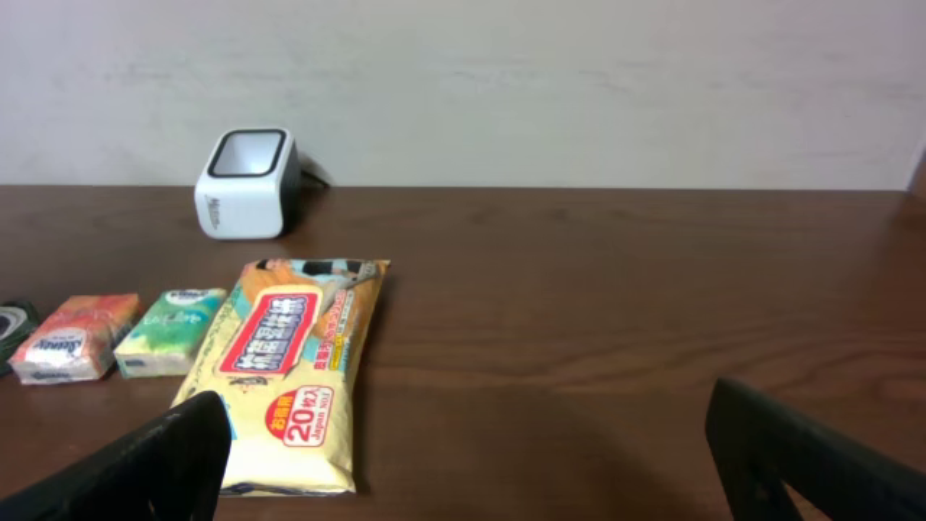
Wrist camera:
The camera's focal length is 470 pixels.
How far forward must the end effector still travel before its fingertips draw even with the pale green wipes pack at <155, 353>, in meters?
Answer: 0.184 meters
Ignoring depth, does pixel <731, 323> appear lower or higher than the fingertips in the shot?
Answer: Higher
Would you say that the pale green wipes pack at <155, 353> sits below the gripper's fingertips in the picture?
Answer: No
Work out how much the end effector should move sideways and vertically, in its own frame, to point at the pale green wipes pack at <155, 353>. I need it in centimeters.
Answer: Left: 20.5 centimeters, down: 11.7 centimeters
